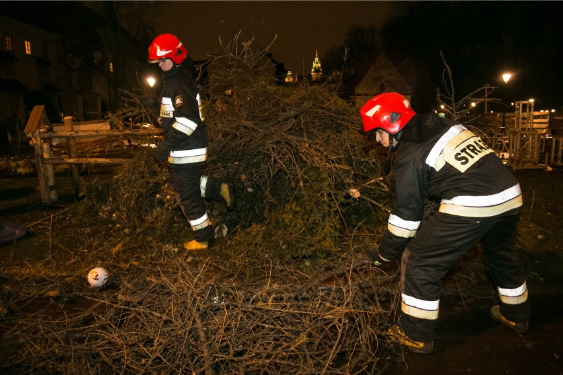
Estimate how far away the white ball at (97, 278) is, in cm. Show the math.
Edges: (86, 277), (108, 277)
Actual size ≈ 22.7 cm
Size in the image = 108 - 86 = 22 px
Focal length ≈ 420 px
Depth = focal length · actual size / size in the image = 420 · 22.7 / 22 = 433.4 cm
